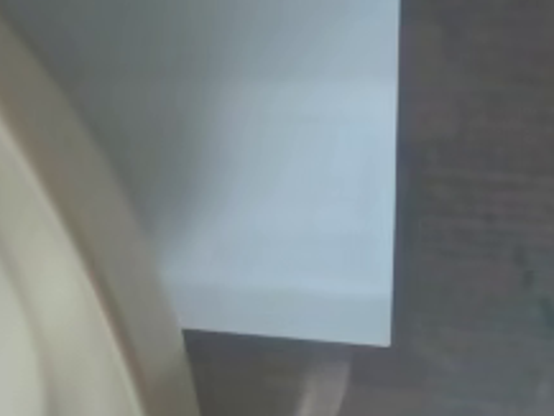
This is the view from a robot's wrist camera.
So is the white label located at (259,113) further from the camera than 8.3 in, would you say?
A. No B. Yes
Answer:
A
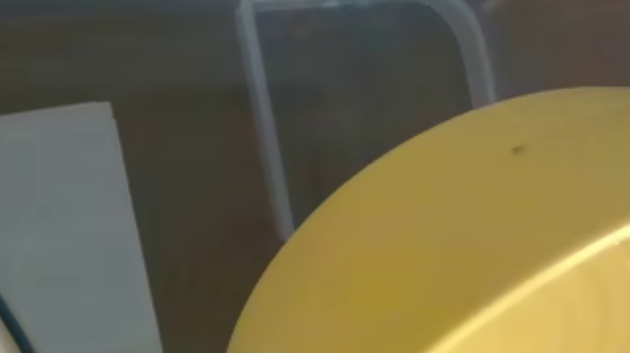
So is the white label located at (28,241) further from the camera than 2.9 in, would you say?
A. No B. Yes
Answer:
B
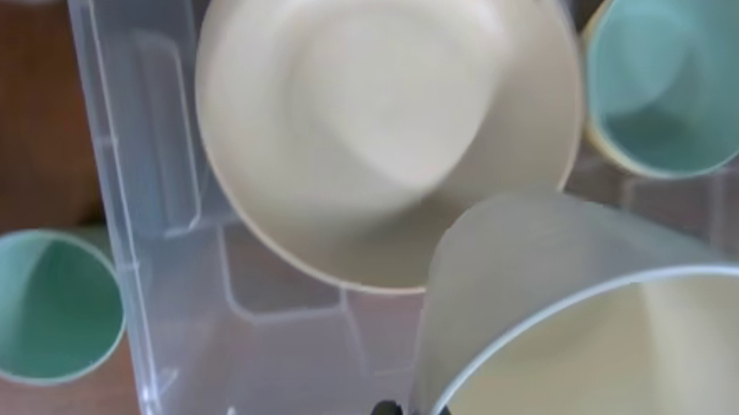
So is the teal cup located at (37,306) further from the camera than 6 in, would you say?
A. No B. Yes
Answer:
B
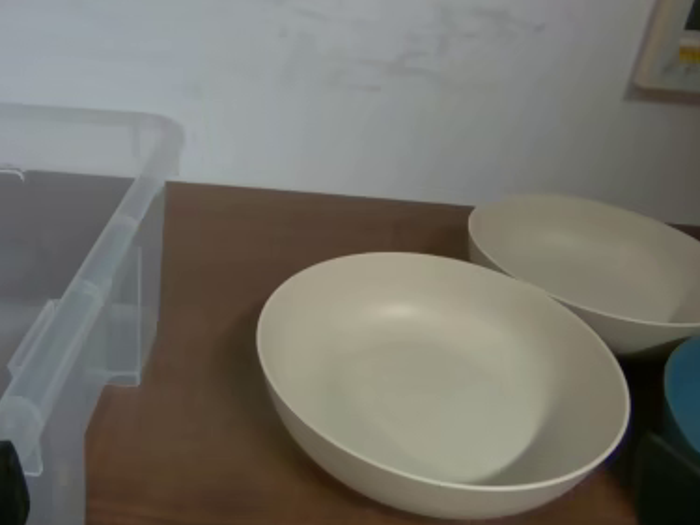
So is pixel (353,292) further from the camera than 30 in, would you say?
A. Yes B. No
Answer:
B
